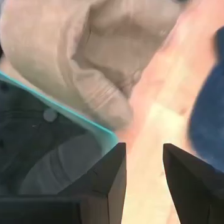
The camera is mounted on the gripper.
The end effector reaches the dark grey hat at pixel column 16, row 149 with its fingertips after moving 13.1 cm to the left, 5.9 cm down and 10.1 cm forward.
